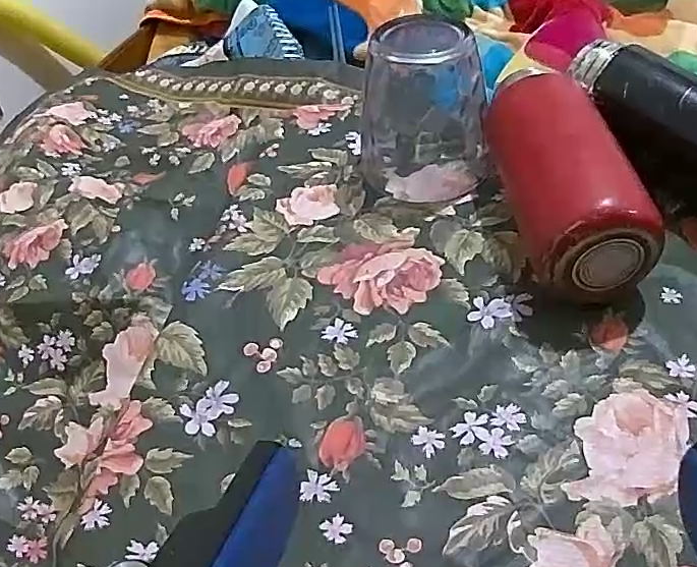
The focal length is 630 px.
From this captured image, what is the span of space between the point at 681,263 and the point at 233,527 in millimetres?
268

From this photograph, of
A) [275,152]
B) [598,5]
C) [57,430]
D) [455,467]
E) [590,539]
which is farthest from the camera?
[598,5]

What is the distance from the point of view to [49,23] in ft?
3.990

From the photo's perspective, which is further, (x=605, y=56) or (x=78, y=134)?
(x=78, y=134)

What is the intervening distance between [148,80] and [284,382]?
51.2cm

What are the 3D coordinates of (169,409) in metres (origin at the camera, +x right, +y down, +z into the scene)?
(-0.081, 0.055, 0.268)

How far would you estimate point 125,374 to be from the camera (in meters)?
0.338

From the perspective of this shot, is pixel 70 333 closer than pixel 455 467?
No

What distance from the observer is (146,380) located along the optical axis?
280 mm

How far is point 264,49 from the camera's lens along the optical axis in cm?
60.8

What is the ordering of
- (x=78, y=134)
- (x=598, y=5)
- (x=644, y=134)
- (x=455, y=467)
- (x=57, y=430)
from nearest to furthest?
(x=455, y=467), (x=644, y=134), (x=57, y=430), (x=78, y=134), (x=598, y=5)

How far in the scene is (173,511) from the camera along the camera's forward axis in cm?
23.6

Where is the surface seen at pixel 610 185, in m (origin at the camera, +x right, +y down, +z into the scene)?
(0.107, -0.041, 0.240)

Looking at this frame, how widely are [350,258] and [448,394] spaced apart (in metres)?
0.093

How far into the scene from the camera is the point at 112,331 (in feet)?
1.136

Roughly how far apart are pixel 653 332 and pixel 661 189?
99 millimetres

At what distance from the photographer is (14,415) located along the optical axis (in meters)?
0.330

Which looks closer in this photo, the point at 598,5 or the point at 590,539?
the point at 590,539

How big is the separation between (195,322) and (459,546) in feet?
0.530

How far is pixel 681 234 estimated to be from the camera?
29.2 cm

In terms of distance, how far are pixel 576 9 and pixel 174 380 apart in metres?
0.557

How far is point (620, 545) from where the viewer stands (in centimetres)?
19.8

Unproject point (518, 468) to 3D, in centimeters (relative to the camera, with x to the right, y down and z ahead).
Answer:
(6.3, 7.1, 22.6)
